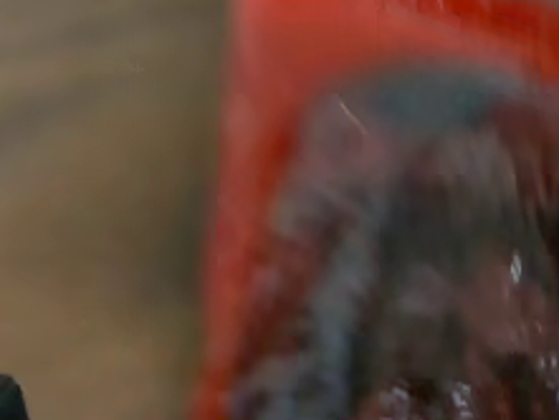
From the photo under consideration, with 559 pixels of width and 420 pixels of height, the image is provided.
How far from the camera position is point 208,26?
0.17 meters

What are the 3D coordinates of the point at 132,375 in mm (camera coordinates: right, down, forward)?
(-27, 30, 160)

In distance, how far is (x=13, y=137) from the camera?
0.17m

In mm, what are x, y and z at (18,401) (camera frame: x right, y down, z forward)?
(-30, 22, 102)

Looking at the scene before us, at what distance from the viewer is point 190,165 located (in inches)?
6.41

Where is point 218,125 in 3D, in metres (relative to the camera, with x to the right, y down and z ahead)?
(-0.011, -0.017, 0.163)

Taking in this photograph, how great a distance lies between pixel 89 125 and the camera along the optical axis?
17.0cm

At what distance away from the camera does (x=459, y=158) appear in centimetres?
12.4

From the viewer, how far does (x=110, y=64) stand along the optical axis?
171 mm

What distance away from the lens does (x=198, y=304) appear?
158 millimetres

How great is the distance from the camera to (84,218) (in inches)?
6.59

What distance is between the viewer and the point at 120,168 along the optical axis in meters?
0.17
